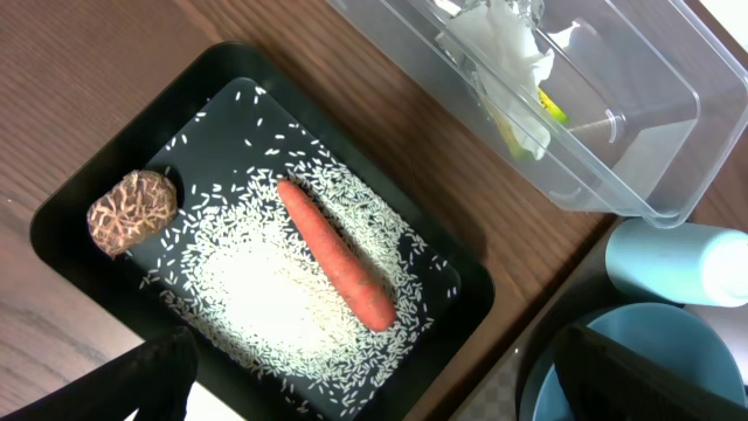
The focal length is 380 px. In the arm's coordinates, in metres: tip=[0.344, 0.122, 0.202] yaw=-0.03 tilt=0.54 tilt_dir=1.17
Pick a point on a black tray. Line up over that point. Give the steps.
Black tray: pixel (105, 278)
Spot straight below the gripper: (320, 266)
Error right in the picture ≈ -0.148 m
Error up in the picture ≈ -0.008 m
Picture right, in the arm's axes = (cos(yaw), sin(yaw)) = (cos(-0.03), sin(-0.03)) = (1.000, -0.030)
Picture up, in the arm's axes = (-sin(yaw), cos(yaw)) = (0.030, 1.000)
Move = error right × picture right + error up × picture up = -0.148 × (1.000, -0.030) + (-0.008) × (0.030, 1.000) = (-0.148, -0.004) m
Target = tip + move = (0.344, 0.122) + (-0.148, -0.004) = (0.196, 0.118) m
Length of the move = √((-0.148)² + (-0.004)²) = 0.148 m
Lined up before the move (within 0.02 m)? 0.148 ≥ 0.02, so no
